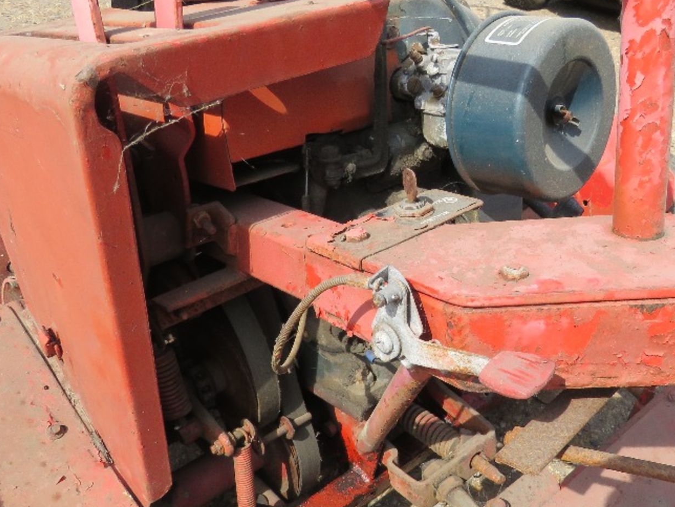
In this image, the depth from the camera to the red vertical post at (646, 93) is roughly 80 centimeters.
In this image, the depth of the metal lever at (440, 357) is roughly 76 centimeters.
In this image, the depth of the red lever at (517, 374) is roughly 70 centimeters.
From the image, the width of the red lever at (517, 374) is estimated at 4 centimeters.
